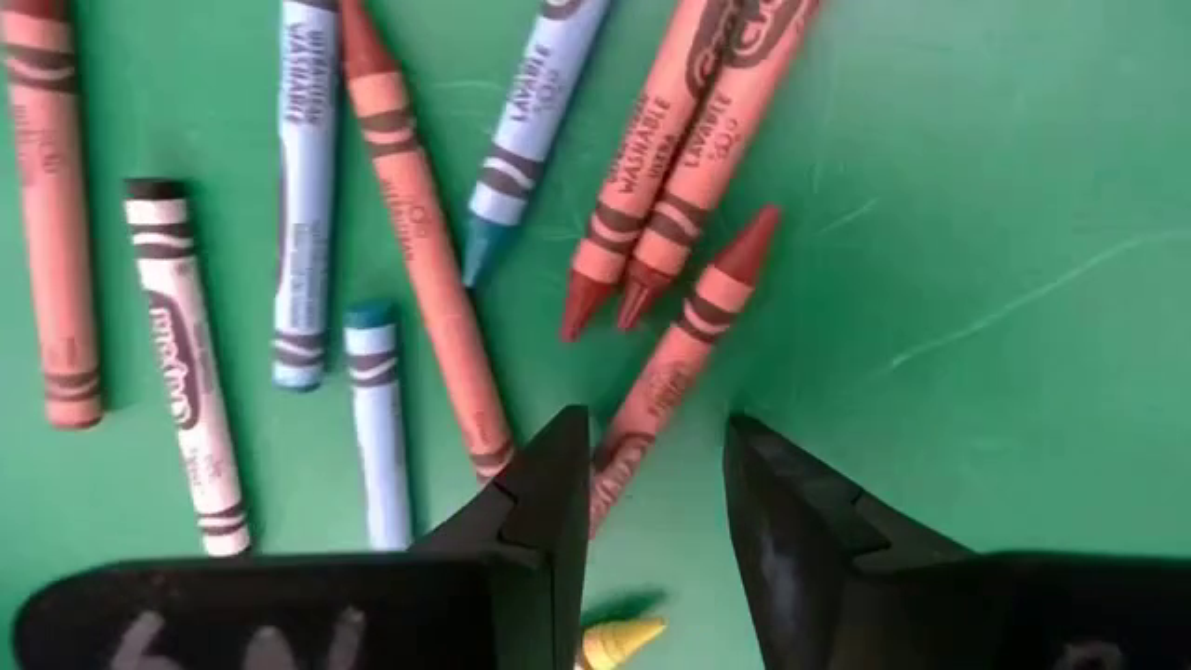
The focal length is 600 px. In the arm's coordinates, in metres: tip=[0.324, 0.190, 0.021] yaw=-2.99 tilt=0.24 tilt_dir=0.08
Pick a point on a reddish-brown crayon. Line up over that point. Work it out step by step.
Reddish-brown crayon: pixel (687, 354)
Going straight down, the gripper lands at: (660, 440)
Gap right in the image ≈ 0.005 m
Gap up in the image ≈ 0.017 m
Image right, in the arm's axes = (cos(yaw), sin(yaw)) = (cos(-2.99), sin(-2.99)) = (-0.989, -0.151)
Image up, in the arm's axes = (-sin(yaw), cos(yaw)) = (0.151, -0.989)
Move = gap right · image right + gap up · image up = 0.005 · (-0.989, -0.151) + 0.017 · (0.151, -0.989) = (-0.002, -0.018) m
New position = tip + move = (0.324, 0.190) + (-0.002, -0.018) = (0.322, 0.172) m
Length of the move = √((-0.002)² + (-0.018)²) = 0.018 m
Already lined up (within 0.02 m)? 0.018 < 0.02, so yes
